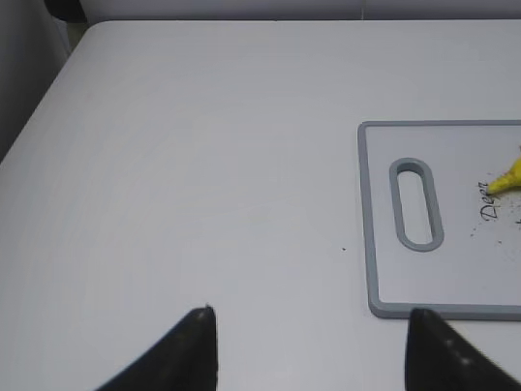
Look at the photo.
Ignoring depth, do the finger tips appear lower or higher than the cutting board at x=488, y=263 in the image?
Lower
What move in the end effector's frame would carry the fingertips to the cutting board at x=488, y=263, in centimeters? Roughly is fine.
15 cm right; 10 cm down; 25 cm forward
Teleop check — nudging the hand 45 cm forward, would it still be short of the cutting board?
Nope
